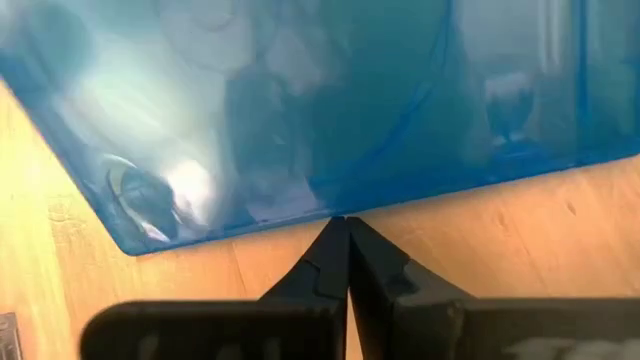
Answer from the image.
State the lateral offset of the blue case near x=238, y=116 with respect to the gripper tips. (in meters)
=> Left 0.041m
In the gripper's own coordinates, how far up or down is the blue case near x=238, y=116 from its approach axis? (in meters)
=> Up 0.035m
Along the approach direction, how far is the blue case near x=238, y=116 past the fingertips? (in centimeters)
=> 2.5cm
